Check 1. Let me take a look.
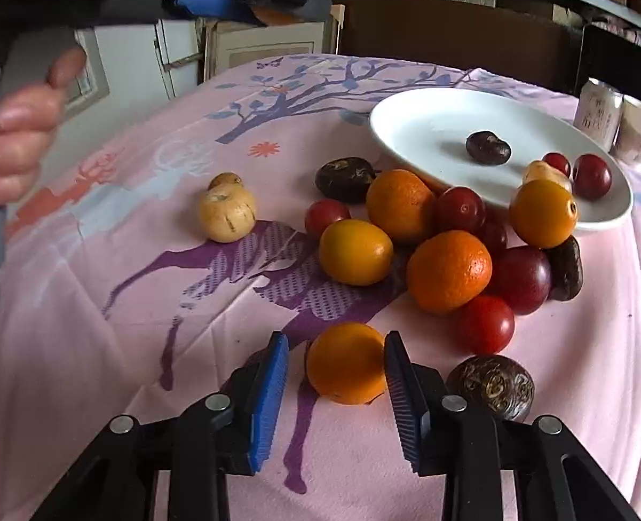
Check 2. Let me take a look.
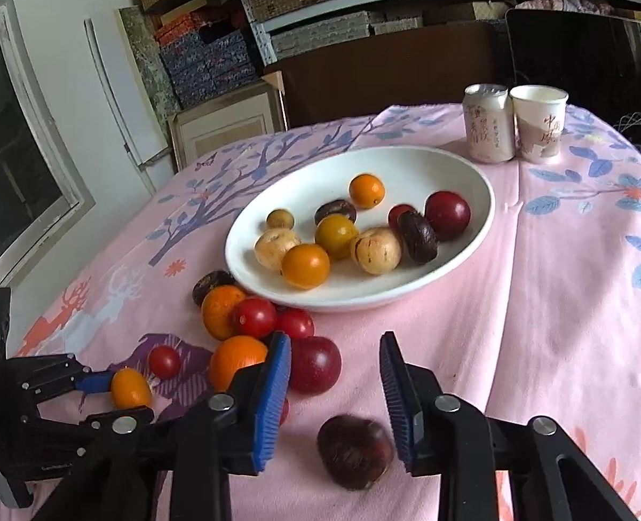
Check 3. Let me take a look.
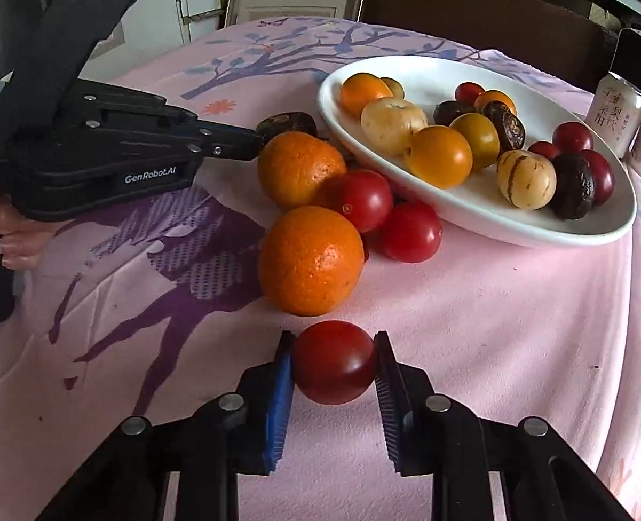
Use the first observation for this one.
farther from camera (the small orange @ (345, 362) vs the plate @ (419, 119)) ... The plate
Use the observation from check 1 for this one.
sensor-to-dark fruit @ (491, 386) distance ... 12 cm
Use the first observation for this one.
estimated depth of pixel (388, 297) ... 18 cm
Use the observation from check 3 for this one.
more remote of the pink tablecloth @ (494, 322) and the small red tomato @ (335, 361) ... The pink tablecloth
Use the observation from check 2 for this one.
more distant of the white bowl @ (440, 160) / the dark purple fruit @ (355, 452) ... The white bowl
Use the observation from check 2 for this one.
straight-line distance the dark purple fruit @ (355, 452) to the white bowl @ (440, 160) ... 30 cm
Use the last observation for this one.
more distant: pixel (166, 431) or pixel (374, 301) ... Pixel (374, 301)
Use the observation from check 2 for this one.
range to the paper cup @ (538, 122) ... 28 cm
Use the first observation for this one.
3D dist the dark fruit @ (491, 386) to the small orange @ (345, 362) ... 6 cm
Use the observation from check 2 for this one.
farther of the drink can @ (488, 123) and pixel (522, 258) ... The drink can @ (488, 123)
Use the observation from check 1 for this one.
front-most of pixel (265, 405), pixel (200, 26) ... Pixel (265, 405)
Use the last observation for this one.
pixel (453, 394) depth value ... 12 cm
